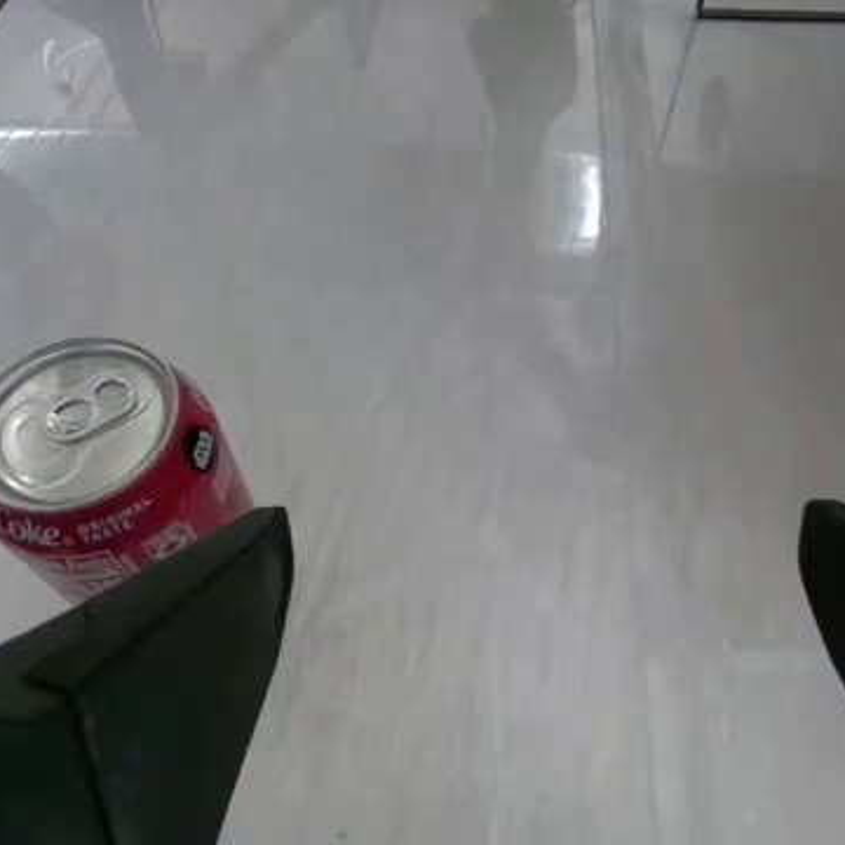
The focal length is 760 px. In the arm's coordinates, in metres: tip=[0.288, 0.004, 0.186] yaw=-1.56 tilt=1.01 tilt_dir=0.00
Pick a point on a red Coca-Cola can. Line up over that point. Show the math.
Red Coca-Cola can: at (106, 477)
Spot straight below the gripper: (490, 816)
Gap right in the picture ≈ -0.101 m
Gap up in the picture ≈ 0.052 m
Picture right, in the arm's axes = (cos(yaw), sin(yaw)) = (cos(-1.56), sin(-1.56)) = (0.011, -1.000)
Picture up, in the arm's axes = (-sin(yaw), cos(yaw)) = (1.000, 0.011)
Move = gap right * picture right + gap up * picture up = -0.101 * (0.011, -1.000) + 0.052 * (1.000, 0.011) = (0.051, 0.102) m
Goal = tip + move = (0.288, 0.004) + (0.051, 0.102) = (0.339, 0.106) m
Length of the move = sqrt(0.051^2 + 0.102^2) = 0.114 m
Lined up already (within 0.02 m)? 0.114 >= 0.02, so no
